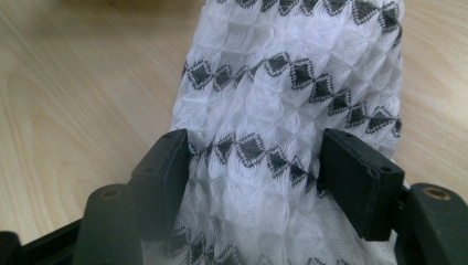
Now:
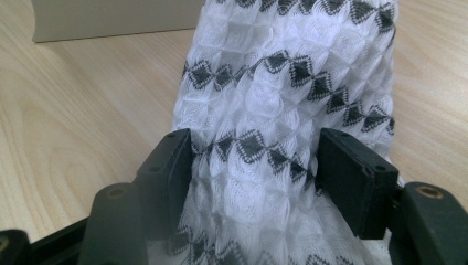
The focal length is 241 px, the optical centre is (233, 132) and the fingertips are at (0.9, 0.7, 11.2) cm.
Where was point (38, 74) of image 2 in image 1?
[48, 81]
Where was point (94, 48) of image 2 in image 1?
[100, 49]
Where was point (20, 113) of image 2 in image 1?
[30, 122]
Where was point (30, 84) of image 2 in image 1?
[40, 91]
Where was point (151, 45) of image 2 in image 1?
[154, 44]
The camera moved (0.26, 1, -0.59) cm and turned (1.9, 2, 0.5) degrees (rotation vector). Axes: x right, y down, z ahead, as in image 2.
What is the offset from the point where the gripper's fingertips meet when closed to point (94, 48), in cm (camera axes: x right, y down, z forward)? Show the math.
Match in image 1: (100, 49)
Lens distortion: small
Without the rotation = (100, 49) rotated by (-1.9, -2, -0.5) degrees = (90, 57)
Shift in y = 57 − 48 = 9 px, too small to triangulate
Estimated depth ≈ 15.5 cm
Right of the camera ≈ -9.1 cm
Down from the camera ≈ -5.5 cm
From the fingertips = (right, down, depth) − fingertips = (-9.1, -5.5, 15.5) − (0.9, 0.7, 11.2) = (-10.0, -6.2, 4.3) cm
Is that point where the fingertips would close? no
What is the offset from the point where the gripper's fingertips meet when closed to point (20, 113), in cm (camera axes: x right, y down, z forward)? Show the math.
Match in image 1: (30, 122)
Lens distortion: small
Without the rotation = (30, 122) rotated by (-1.9, -2, -0.5) degrees = (15, 132)
Shift in y = 132 − 113 = 19 px
Pixels from centre = 132 − 132 = 0 px
Depth = (focal length × move down − pixels from centre × move ahead) / shift = (241 × 1 − 0 × (-0.59)) / 19 = (241 − 0) / 19 = 241 / 19 = 12.7 cm
Right of the camera ≈ -11.4 cm
Down from the camera ≈ -1.0 cm
From the fingertips = (right, down, depth) − fingertips = (-11.4, -1.0, 12.7) − (0.9, 0.7, 11.2) = (-12.3, -1.7, 1.5) cm
Is that point where the fingertips would close? no
